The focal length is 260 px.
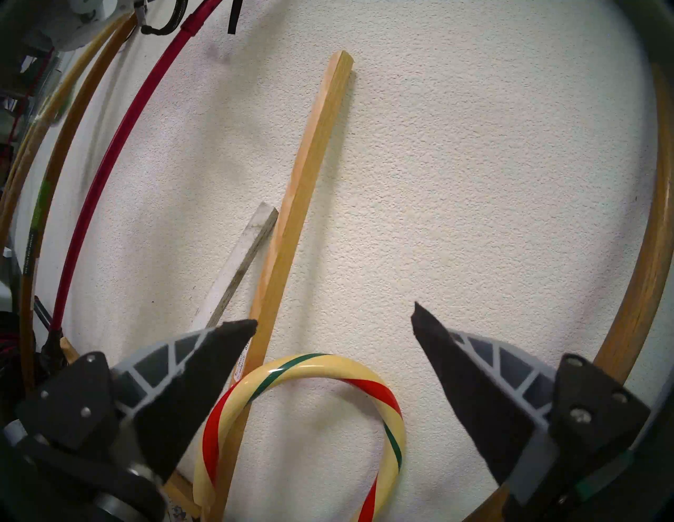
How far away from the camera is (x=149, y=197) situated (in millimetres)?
351

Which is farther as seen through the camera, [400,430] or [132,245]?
[132,245]

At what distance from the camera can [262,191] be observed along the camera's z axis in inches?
11.74

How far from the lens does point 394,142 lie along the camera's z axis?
258 mm

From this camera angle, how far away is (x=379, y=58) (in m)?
0.26

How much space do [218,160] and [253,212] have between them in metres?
0.09

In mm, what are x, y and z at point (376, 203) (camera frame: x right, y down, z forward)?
(45, -55, 263)

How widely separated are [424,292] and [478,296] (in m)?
0.05

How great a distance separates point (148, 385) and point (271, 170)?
0.27 m

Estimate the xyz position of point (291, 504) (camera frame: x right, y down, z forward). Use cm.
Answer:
(-5.8, 34.1, 29.3)

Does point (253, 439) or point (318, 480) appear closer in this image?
point (318, 480)

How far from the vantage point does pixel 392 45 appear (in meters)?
0.26

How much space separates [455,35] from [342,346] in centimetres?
36.4

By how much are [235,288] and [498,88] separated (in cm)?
34.7

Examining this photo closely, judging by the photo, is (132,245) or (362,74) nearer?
(362,74)

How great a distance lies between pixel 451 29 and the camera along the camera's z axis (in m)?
0.24

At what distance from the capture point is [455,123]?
0.24m

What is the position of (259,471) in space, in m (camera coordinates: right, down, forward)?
(-0.099, 0.292, 0.303)

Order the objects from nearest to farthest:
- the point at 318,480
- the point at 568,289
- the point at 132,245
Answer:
the point at 568,289, the point at 318,480, the point at 132,245

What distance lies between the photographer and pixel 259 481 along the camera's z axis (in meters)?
0.30

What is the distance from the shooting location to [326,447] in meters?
0.28

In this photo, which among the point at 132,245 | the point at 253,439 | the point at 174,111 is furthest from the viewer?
the point at 132,245

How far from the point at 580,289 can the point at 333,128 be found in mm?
303
